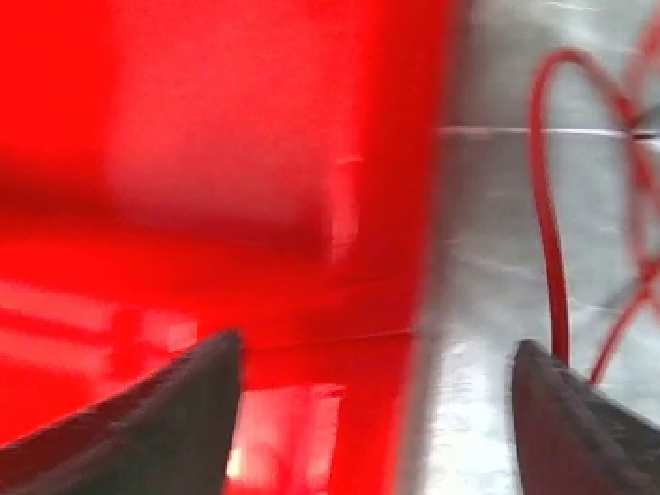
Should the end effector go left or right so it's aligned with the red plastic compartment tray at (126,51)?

Left.

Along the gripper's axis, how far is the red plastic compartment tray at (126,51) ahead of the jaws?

Approximately 12.3 centimeters.

